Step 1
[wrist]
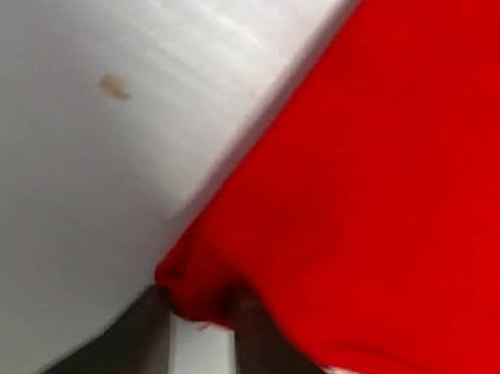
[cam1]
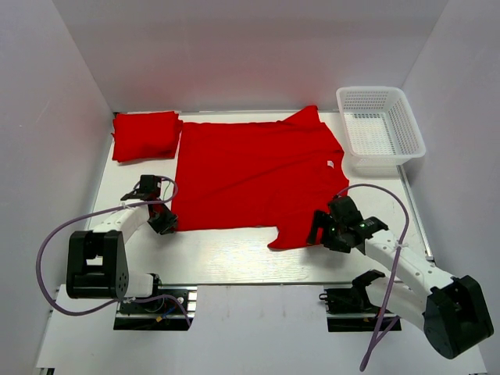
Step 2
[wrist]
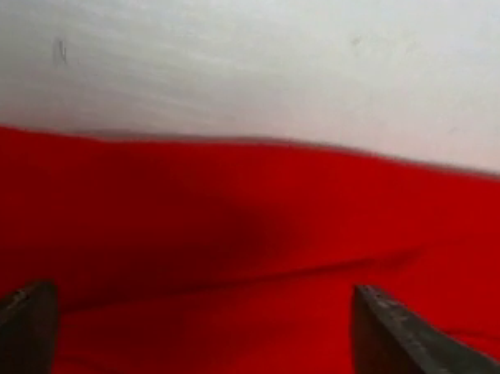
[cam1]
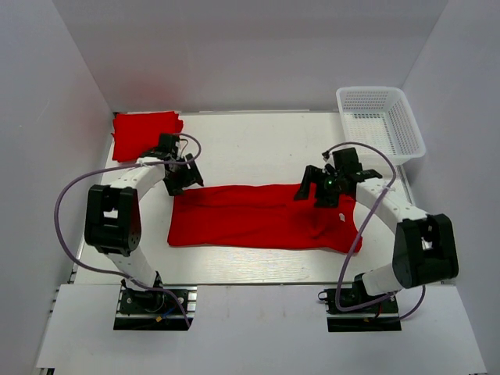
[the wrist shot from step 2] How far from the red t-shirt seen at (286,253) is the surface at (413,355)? Around 10.0 cm.
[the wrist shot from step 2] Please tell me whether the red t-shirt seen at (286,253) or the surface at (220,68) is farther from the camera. The red t-shirt seen at (286,253).
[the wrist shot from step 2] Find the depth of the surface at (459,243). Around 22.1 cm.
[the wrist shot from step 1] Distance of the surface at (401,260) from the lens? Around 15.6 cm.
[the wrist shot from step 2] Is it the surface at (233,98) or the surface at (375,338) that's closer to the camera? The surface at (375,338).
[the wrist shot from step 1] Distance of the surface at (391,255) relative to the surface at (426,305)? Around 2.3 cm.
